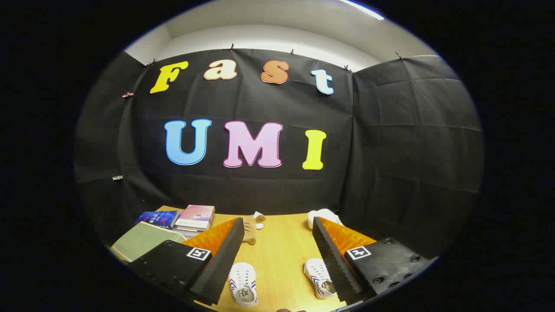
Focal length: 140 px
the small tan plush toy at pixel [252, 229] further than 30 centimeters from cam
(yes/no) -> Yes
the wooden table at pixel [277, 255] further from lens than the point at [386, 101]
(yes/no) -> No
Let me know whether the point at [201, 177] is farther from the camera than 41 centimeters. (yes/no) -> Yes
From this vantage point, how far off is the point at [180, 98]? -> About 69.1 centimeters
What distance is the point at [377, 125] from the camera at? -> About 80.1 centimeters
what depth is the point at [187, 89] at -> About 69.7 centimeters
